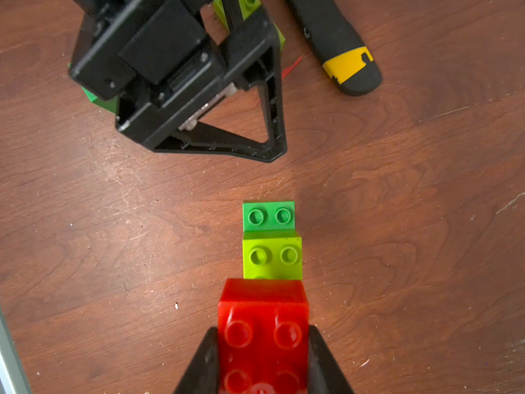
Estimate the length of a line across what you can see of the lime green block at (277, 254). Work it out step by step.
Real size ≈ 3.1 cm
Edges: (243, 256), (302, 254)
Size in pixels = sqrt((302 - 243)^2 + (256 - 254)^2) = 59 px
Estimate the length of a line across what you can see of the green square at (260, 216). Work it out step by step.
Real size ≈ 3.0 cm
Edges: (242, 217), (294, 215)
Size in pixels = sqrt((294 - 242)^2 + (217 - 215)^2) = 52 px
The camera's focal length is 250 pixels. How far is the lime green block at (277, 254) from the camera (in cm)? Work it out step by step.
Depth = focal length * real size / size in pixels = 250 * 3.1 / 59 = 13.1 cm
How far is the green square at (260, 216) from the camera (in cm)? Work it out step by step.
Depth = focal length * real size / size in pixels = 250 * 3.0 / 52 = 14.4 cm
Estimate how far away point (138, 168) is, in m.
0.237
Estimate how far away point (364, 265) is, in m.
0.258
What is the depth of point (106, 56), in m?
0.088
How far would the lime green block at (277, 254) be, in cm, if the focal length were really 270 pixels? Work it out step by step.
Depth = focal length * real size / size in pixels = 270 * 3.1 / 59 = 14.2 cm
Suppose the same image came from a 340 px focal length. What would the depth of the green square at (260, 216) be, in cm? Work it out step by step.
Depth = focal length * real size / size in pixels = 340 * 3.0 / 52 = 19.6 cm
